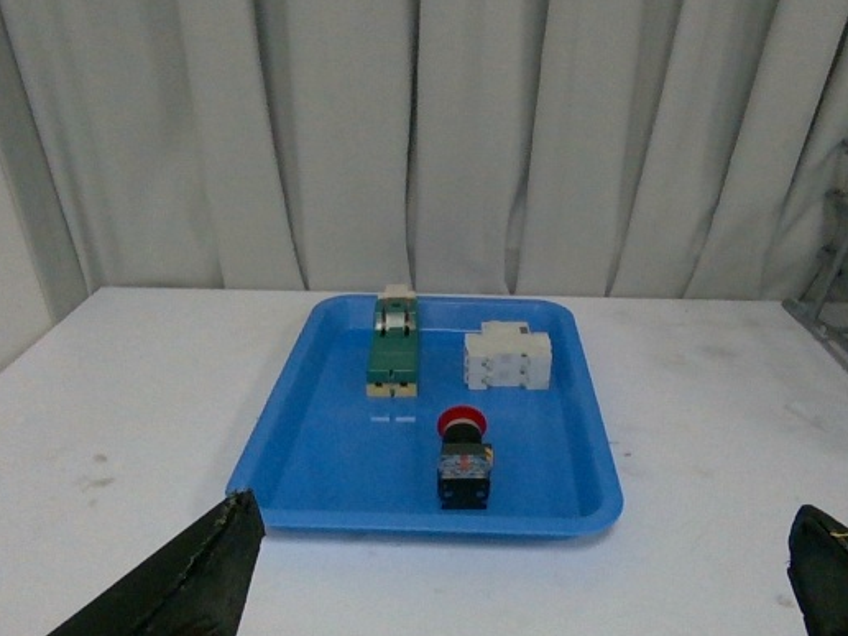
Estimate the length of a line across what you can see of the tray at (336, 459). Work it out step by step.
Physical size ≈ 26.5 cm
Opposite edges: (263, 409), (599, 421)
Size in the image = √((599 - 263)² + (421 - 409)²) = 336 px
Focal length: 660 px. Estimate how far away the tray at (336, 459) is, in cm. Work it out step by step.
Depth = focal length × physical size / size in the image = 660 × 26.5 / 336 = 52.1 cm
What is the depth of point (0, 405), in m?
0.57
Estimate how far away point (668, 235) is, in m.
0.72
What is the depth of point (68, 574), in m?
0.41
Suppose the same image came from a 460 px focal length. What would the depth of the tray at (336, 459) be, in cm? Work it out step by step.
Depth = focal length × physical size / size in the image = 460 × 26.5 / 336 = 36.3 cm
